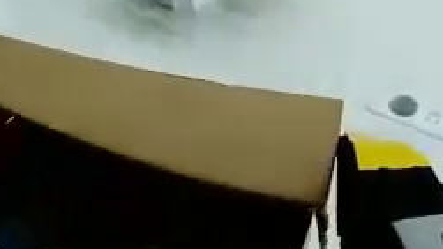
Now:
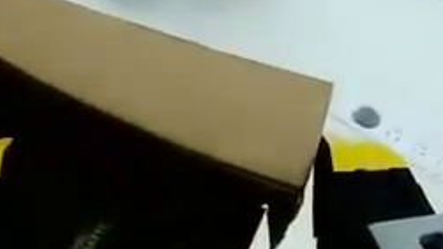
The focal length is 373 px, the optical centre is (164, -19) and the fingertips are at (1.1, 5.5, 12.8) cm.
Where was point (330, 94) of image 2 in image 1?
[341, 110]
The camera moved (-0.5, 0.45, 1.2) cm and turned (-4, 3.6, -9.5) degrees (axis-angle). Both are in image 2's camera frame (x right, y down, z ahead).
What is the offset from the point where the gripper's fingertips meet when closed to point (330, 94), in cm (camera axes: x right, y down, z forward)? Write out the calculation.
In image 1: (341, 110)
Lens distortion: too large to triangulate
Depth by eye ≈ 10.8 cm
Right of the camera ≈ 5.4 cm
Down from the camera ≈ 3.7 cm
Offset = (right, down, depth) - fingertips = (5.4, 3.7, 10.8) - (1.1, 5.5, 12.8) = (4.3, -1.8, -2.0) cm
Would closing now pinch that exact spot? no
